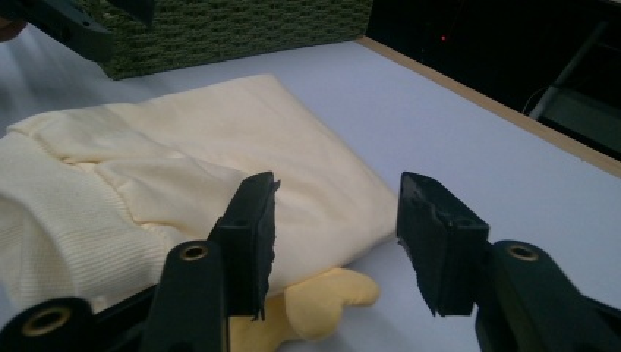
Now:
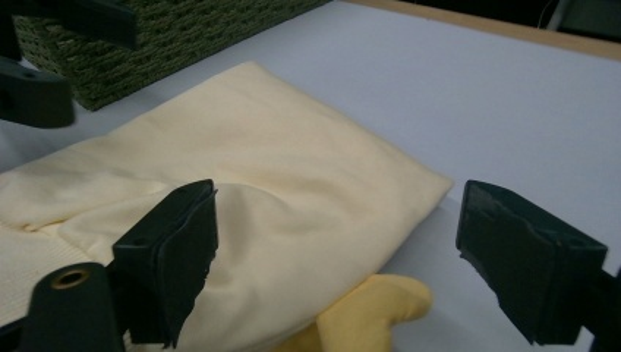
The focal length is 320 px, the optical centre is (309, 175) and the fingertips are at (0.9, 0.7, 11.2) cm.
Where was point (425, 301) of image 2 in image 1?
[373, 293]
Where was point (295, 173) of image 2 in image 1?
[290, 175]
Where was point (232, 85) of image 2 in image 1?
[251, 90]
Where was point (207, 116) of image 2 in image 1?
[225, 110]
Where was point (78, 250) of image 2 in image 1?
[109, 186]
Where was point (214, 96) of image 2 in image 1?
[235, 95]
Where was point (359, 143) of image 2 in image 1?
[348, 163]
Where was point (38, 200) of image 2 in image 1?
[80, 140]
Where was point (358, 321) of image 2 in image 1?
[318, 296]
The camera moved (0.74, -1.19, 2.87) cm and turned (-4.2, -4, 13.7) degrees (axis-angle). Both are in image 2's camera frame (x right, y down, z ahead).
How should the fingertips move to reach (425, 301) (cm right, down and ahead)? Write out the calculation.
Match in image 1: (373, 293)
Lens distortion: small
Corrected for the turn = (373, 293) rotated by (4.2, 4, -13.7) degrees = (418, 248)
Shift in y = 248 - 301 = -53 px
Pixels from centre = 248 - 175 = 73 px
Depth = (focal length * move down - pixels from centre * move ahead) / shift = (320 * (-1.19) - 73 * 2.87) / (-53) = (-380.8 - 209.51) / (-53) = -590.31 / (-53) = 11.1 cm
Right of the camera = (x - centre x) * depth / focal length = (425 - 309) * 11.1 / 320 = 4.0 cm
Down from the camera = (y - centre y) * depth / focal length = (301 - 175) * 11.1 / 320 = 4.4 cm
From the fingertips = (right, down, depth) - fingertips = (4.0, 4.4, 11.1) - (0.9, 0.7, 11.2) = (3.1, 3.7, -0.1) cm
Between the fingers? no
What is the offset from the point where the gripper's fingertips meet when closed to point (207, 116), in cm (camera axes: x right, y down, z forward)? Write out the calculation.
Match in image 1: (225, 110)
Lens distortion: small
Corrected for the turn = (225, 110) rotated by (4.2, 4, -13.7) degrees = (232, 106)
Shift in x = 232 - 207 = 25 px
Pixels from centre = 232 - 309 = -77 px
Depth = (focal length * move right - pixels from centre * move ahead) / shift = (320 * 0.74 - (-77) * 2.87) / 25 = (236.8 - (-220.99)) / 25 = 457.79 / 25 = 18.3 cm
Right of the camera = (x - centre x) * depth / focal length = (207 - 309) * 18.3 / 320 = -5.8 cm
Down from the camera = (y - centre y) * depth / focal length = (116 - 175) * 18.3 / 320 = -3.4 cm
From the fingertips = (right, down, depth) - fingertips = (-5.8, -3.4, 18.3) - (0.9, 0.7, 11.2) = (-6.7, -4.1, 7.1) cm
Between the fingers? no
